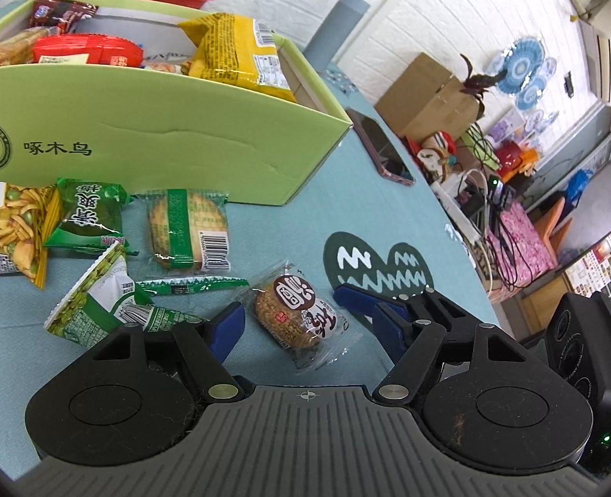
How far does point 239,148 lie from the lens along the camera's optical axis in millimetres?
165

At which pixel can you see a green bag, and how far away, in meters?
(89, 218), 0.114 meters

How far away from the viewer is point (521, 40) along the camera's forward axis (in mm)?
631

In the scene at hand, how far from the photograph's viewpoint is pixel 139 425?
0.046 meters

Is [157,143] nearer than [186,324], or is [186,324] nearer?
[186,324]

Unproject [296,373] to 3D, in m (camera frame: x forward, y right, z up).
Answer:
(0.166, -0.006, -0.076)

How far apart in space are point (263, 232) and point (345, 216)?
100mm

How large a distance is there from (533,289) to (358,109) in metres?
2.602

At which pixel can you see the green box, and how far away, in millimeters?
(158, 128), 131 millimeters

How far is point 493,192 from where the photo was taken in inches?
27.94

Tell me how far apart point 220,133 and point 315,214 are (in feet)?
0.412

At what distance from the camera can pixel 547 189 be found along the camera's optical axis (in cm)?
207.1

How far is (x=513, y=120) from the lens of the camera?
41.26 inches

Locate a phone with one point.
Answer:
(383, 148)

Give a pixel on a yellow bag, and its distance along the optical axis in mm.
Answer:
(236, 47), 171 mm

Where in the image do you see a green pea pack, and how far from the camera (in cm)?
(108,303), 10.4 cm

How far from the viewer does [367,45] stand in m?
0.629

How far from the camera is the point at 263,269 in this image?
0.642ft

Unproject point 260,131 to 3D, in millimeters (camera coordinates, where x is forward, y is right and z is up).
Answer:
(159, -27, 68)

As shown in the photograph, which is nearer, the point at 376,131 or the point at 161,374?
the point at 161,374

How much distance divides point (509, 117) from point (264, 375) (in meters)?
1.497

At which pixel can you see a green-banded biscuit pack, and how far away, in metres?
(187,229), 0.156 metres

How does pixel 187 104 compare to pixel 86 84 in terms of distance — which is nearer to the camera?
pixel 86 84
